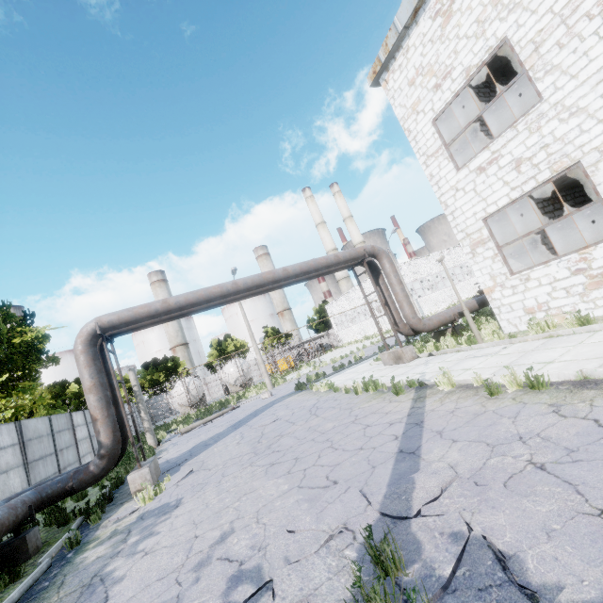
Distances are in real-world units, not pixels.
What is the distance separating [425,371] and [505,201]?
587 centimetres

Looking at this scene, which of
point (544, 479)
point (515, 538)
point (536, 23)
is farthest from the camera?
point (536, 23)

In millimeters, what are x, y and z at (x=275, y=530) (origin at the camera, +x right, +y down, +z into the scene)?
(-342, 3026, 3977)

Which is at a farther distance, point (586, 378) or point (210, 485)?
point (210, 485)

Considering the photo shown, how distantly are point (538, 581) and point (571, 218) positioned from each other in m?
16.4

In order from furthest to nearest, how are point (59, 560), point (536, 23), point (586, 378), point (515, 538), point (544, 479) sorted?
point (536, 23)
point (59, 560)
point (586, 378)
point (544, 479)
point (515, 538)

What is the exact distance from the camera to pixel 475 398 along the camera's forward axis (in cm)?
582

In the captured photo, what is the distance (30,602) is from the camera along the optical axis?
4.67m

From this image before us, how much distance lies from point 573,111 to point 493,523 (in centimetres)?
959

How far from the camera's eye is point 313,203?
205ft

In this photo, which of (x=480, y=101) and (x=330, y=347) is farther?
(x=330, y=347)

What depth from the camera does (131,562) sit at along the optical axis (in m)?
4.66

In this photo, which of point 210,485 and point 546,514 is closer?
point 546,514

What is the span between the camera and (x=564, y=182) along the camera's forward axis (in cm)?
1201

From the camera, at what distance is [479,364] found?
26.5 ft

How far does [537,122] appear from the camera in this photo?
811 cm

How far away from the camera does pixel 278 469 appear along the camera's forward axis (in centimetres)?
615

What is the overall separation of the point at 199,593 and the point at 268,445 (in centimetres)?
497

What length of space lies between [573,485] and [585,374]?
2891 millimetres

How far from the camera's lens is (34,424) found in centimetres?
1427

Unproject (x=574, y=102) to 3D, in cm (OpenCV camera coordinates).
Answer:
(666, -487, 736)

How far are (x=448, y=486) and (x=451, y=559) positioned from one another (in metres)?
1.18

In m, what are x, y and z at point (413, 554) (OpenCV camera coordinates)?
(0.99, 2.25, 2.68)
